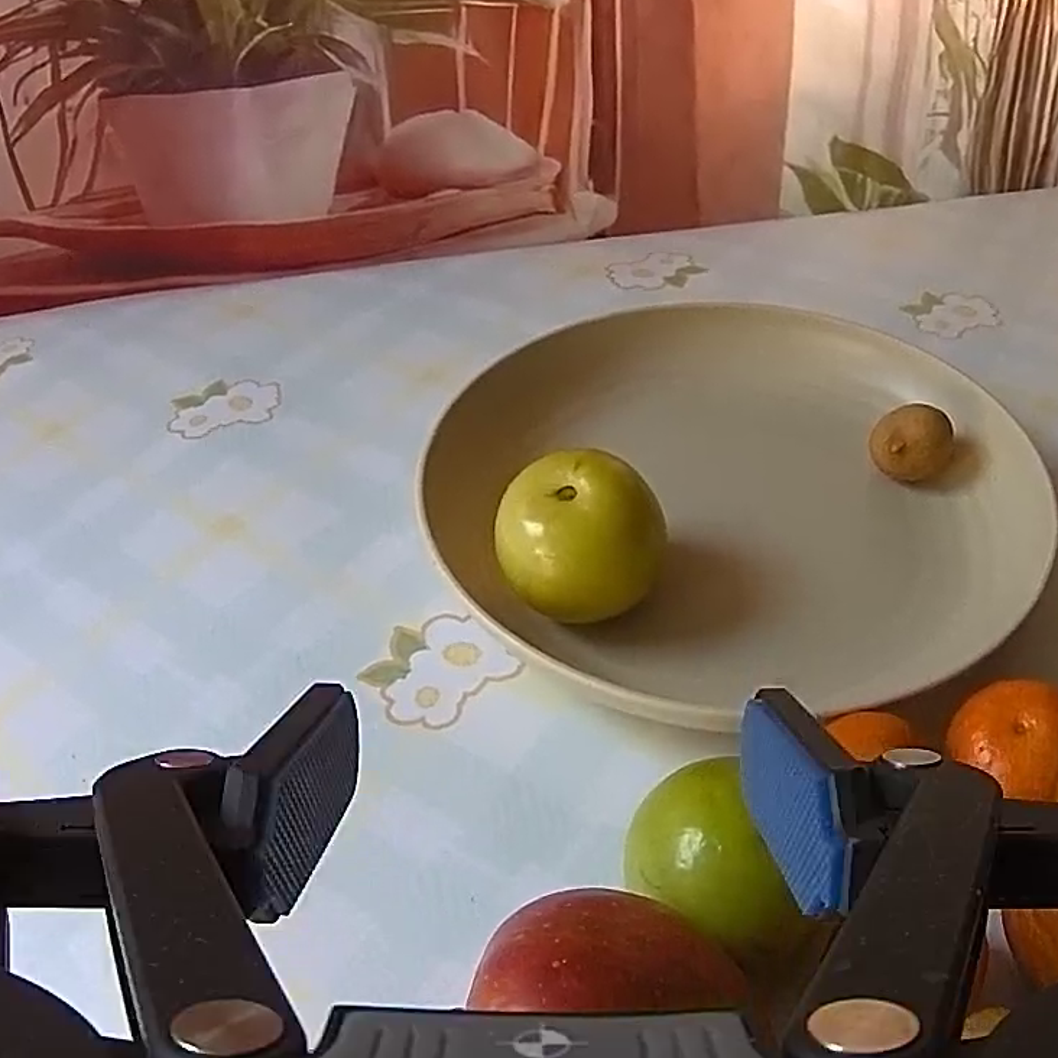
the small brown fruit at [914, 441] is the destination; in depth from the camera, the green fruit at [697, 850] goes farther
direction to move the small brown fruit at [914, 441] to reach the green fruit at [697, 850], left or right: left
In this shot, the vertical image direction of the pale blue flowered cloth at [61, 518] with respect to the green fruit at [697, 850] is up.
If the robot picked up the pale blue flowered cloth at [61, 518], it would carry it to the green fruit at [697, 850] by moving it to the right in the frame.
